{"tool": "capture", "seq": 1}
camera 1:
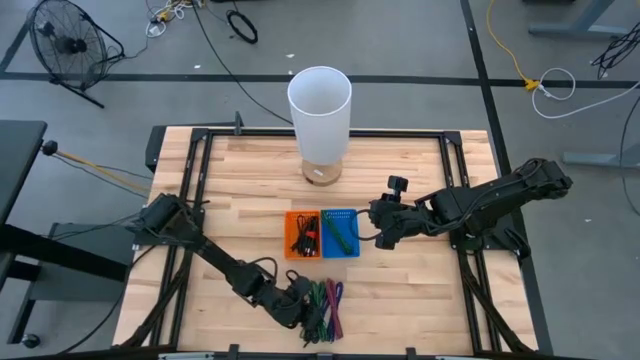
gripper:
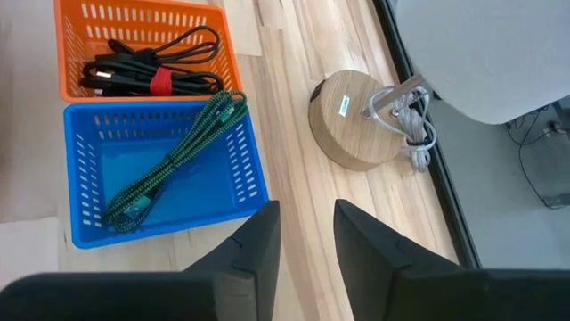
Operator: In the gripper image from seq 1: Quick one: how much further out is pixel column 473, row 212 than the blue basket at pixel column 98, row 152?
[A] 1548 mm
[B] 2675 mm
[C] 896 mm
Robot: [A] 1548 mm
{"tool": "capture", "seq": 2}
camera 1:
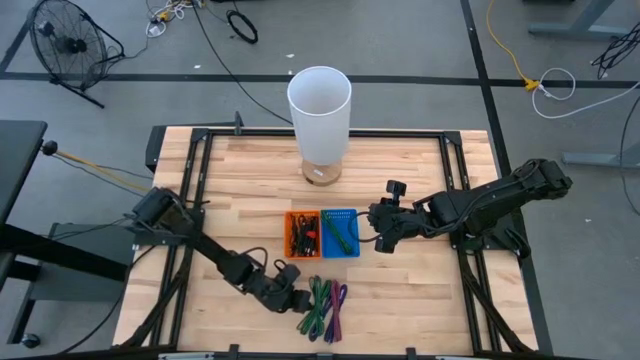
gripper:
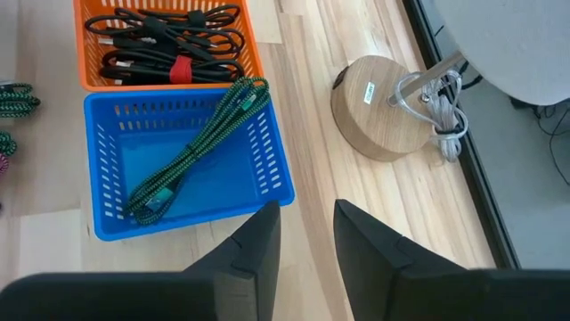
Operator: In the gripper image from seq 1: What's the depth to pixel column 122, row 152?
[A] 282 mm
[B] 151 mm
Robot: [A] 282 mm
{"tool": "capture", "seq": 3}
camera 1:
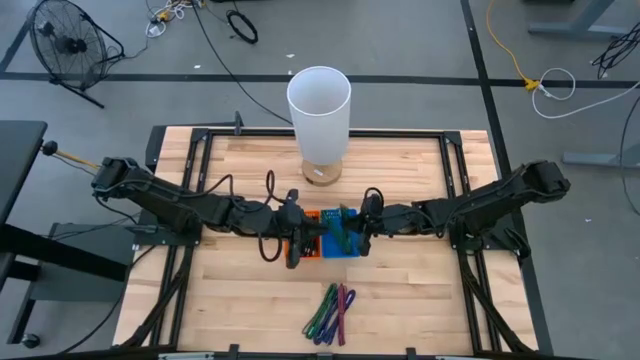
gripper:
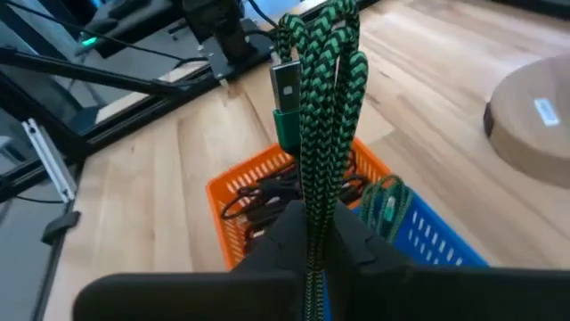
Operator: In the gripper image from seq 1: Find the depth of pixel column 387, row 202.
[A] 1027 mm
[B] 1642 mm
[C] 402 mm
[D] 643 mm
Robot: [C] 402 mm
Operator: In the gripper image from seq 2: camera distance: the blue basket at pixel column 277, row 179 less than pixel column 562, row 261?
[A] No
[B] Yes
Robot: [B] Yes
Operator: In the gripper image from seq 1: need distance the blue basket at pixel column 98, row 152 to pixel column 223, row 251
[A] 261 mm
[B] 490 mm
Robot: [A] 261 mm
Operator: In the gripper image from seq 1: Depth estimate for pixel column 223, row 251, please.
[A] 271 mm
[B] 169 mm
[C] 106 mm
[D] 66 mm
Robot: [D] 66 mm
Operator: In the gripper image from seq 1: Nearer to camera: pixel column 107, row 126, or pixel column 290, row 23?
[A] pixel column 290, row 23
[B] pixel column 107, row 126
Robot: [B] pixel column 107, row 126
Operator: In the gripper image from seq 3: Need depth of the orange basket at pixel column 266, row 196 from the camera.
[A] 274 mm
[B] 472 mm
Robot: [A] 274 mm
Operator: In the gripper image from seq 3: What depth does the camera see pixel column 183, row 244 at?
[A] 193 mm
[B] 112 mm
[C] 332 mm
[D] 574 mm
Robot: [C] 332 mm
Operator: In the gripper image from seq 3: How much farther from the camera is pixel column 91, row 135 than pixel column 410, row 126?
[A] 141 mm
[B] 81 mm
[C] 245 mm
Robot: [C] 245 mm
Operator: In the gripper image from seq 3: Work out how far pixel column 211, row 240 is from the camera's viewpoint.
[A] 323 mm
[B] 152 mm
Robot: [A] 323 mm
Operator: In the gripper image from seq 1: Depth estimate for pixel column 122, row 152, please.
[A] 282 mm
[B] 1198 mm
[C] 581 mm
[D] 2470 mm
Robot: [A] 282 mm
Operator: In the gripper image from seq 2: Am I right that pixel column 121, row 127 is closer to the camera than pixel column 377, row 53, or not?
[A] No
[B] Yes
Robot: [B] Yes
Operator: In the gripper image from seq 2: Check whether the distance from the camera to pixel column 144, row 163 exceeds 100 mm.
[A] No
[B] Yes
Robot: [B] Yes
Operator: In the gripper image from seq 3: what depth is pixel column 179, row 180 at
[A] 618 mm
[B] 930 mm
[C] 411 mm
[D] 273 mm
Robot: [C] 411 mm
